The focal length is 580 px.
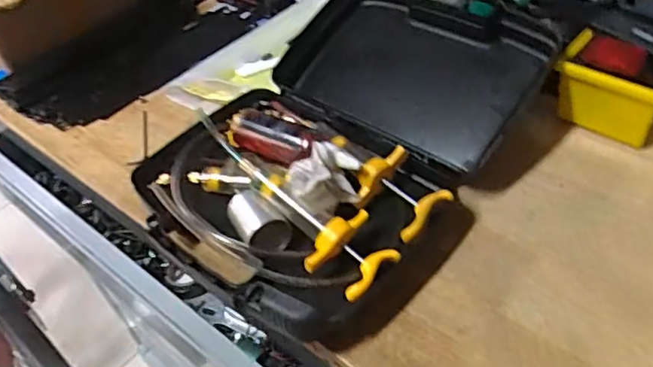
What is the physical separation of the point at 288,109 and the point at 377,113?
95 millimetres

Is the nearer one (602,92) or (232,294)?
(232,294)

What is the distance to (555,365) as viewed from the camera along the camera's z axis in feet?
1.362

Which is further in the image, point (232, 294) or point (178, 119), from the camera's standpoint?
point (178, 119)

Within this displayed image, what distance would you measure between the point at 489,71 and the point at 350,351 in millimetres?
314

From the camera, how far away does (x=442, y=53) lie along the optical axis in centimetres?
61.3

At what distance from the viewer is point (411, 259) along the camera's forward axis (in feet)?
1.542

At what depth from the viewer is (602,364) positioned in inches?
16.15

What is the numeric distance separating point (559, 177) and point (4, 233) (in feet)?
5.634

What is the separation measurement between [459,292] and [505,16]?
28.8 centimetres

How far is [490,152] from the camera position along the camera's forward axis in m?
0.540

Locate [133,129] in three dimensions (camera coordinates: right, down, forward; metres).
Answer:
(-0.217, -0.061, 0.665)

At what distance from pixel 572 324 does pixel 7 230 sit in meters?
1.764

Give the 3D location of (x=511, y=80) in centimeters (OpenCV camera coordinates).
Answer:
(18.3, -10.2, 56.2)

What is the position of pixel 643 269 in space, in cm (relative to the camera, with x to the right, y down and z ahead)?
(25.7, 7.0, 45.6)

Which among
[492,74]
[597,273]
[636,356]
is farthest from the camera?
[492,74]

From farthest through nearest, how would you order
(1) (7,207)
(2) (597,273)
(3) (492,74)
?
(1) (7,207)
(3) (492,74)
(2) (597,273)

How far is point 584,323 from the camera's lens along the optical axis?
1.420 feet

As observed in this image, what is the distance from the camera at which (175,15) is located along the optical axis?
83.6 centimetres

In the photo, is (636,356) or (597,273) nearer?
(636,356)

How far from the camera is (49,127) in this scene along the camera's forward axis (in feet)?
2.228

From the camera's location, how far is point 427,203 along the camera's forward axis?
0.474 m

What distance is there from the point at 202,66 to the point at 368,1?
21.2 cm
